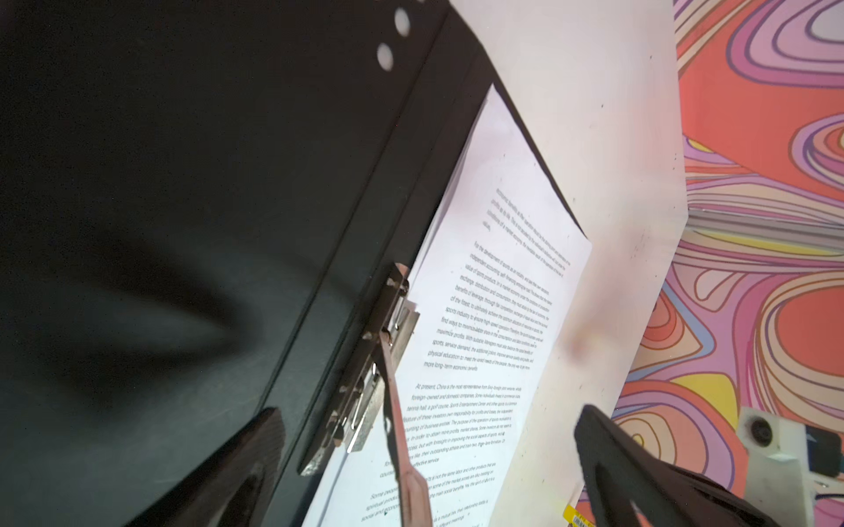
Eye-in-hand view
The approach-axis offset between the TCP and the metal spine clip seen at 365,388 is 41 millimetres.
The off-center distance of the metal spine clip seen at 365,388 from the gripper centerline is 27 millimetres to the left.
